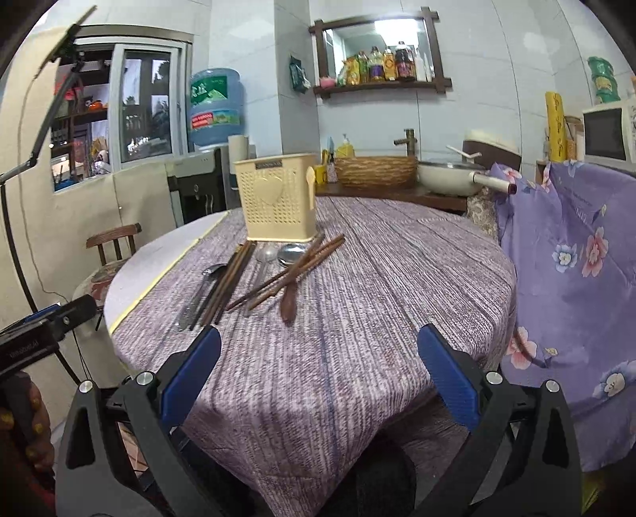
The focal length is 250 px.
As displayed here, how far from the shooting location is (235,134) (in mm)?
1026

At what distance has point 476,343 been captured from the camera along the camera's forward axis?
17.3 cm

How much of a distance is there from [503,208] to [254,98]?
117.7cm

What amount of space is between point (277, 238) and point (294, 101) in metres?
0.981

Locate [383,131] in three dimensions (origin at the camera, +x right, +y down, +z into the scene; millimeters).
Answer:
(354, -682, 1182)

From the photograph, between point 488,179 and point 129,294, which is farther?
point 488,179

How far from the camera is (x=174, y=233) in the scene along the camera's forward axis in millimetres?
573

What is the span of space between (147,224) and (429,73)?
1.573 meters

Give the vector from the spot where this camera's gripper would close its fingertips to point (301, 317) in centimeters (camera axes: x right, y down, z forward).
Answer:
(-1.9, 2.3, 10.7)

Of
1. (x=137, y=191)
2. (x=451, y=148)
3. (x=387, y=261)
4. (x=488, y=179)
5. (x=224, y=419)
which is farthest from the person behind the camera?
(x=137, y=191)

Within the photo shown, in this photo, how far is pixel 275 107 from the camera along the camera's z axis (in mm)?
979

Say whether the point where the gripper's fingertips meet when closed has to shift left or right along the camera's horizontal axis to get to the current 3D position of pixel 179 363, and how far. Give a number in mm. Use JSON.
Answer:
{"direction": "left", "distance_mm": 55}

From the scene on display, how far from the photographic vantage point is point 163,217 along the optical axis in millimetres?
1027

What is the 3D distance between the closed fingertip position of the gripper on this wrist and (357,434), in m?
0.092

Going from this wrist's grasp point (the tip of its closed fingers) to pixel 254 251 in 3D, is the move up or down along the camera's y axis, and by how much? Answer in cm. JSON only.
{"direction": "up", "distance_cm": 4.6}

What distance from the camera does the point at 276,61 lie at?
0.878 metres

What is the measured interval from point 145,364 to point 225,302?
0.396 feet

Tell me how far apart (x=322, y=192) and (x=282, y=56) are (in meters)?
0.748

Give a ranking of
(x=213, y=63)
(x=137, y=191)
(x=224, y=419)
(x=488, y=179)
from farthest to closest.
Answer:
(x=213, y=63) → (x=137, y=191) → (x=488, y=179) → (x=224, y=419)

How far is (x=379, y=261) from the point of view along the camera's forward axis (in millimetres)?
344

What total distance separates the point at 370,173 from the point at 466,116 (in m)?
0.696

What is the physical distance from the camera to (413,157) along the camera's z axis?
91.0cm

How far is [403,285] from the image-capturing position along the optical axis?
27.4cm

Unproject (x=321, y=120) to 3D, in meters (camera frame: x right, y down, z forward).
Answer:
(0.015, -0.810, 1.300)

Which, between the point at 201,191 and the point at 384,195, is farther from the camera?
the point at 201,191

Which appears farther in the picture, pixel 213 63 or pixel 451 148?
pixel 213 63

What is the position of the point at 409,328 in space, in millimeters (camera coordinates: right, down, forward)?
(83, 66, 206)
